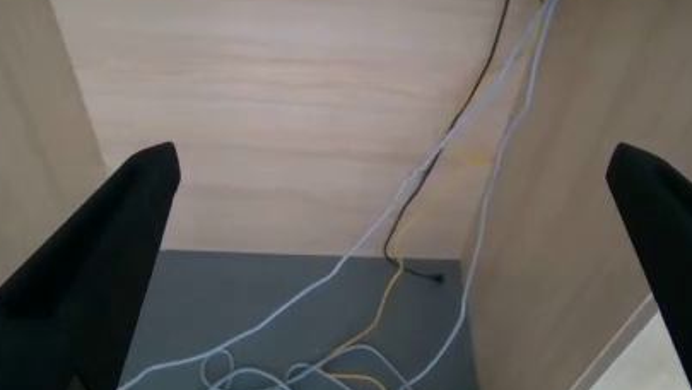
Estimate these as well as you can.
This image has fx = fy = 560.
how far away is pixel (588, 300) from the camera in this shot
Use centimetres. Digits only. 72.8
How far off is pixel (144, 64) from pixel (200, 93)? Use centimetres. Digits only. 10.1
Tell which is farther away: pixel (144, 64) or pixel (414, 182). pixel (414, 182)
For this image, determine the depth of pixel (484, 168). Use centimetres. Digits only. 111.3
